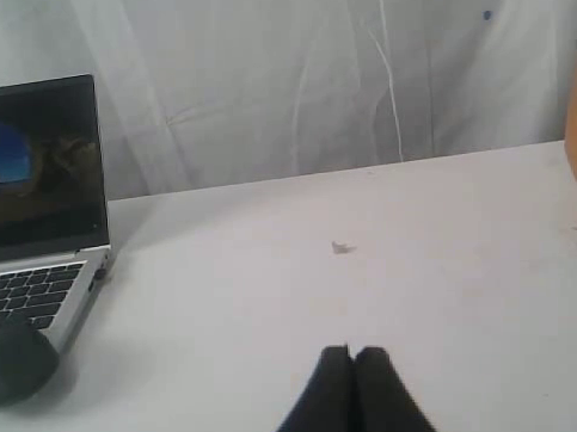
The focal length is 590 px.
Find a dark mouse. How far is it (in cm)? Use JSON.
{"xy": [1, 362], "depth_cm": 44.0}
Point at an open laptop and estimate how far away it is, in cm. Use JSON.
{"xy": [32, 211], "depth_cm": 63.5}
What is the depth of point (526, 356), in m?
0.43
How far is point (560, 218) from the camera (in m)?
0.59
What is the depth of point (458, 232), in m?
0.60
